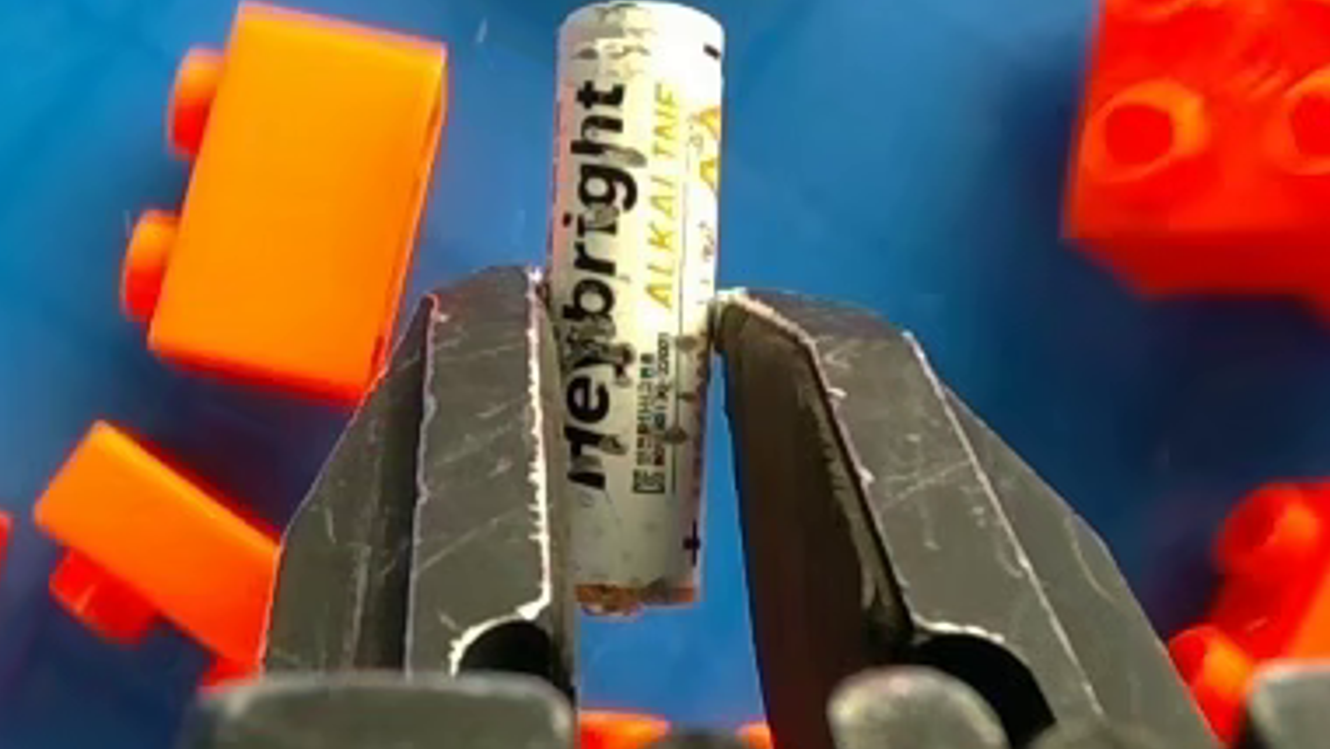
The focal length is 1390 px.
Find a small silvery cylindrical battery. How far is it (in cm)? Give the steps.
Location: (638, 267)
Opposite edges: (617, 611), (643, 3)
Size in the image = √((643 − 617)² + (611 − 3)²) = 609 px
Physical size ≈ 4.9 cm
Depth = focal length × physical size / size in the image = 1390 × 4.9 / 609 = 11.2 cm
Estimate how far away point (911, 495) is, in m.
0.074
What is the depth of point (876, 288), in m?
0.155
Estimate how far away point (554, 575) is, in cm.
6.8
